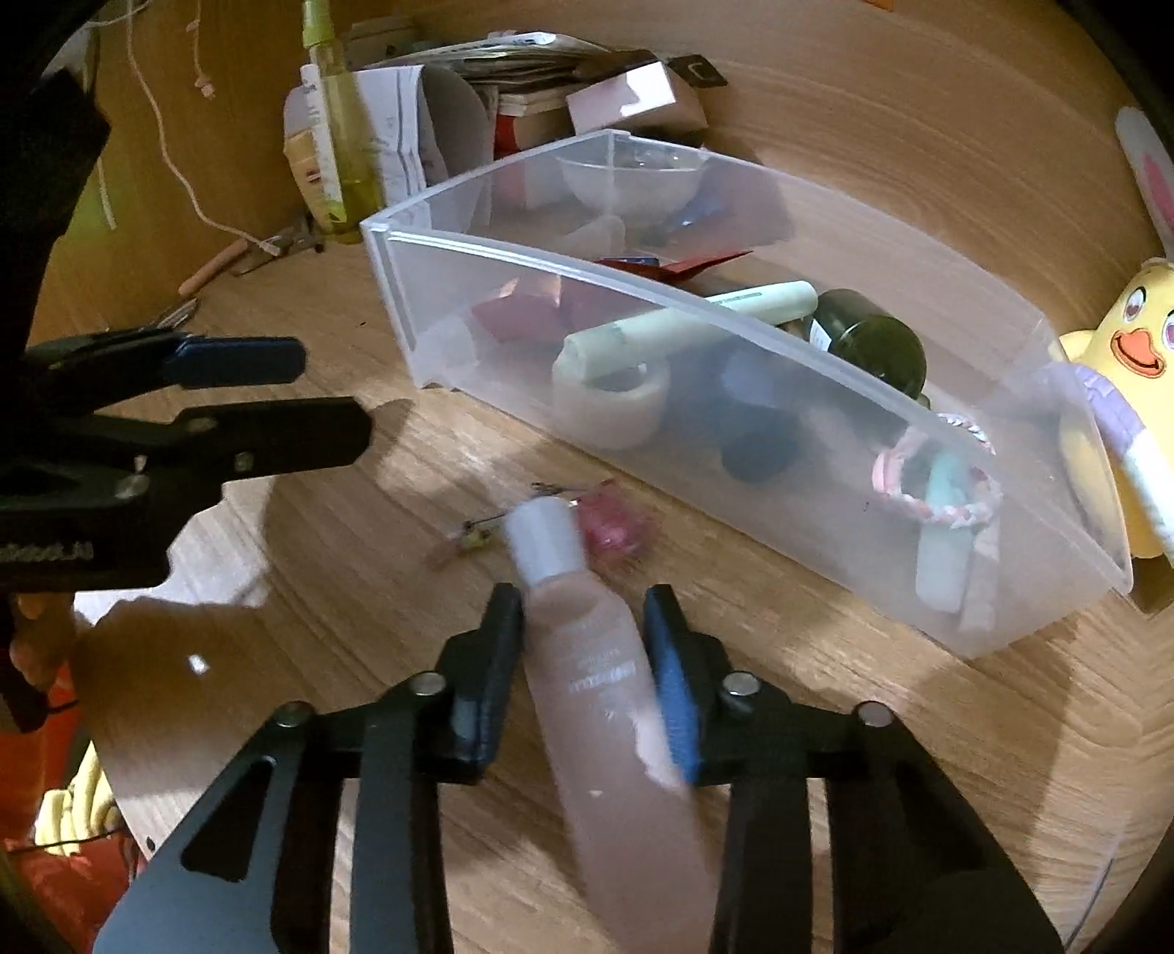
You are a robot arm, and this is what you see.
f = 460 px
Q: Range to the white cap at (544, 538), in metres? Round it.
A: 0.12 metres
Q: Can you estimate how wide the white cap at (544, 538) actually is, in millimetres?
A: 21 millimetres
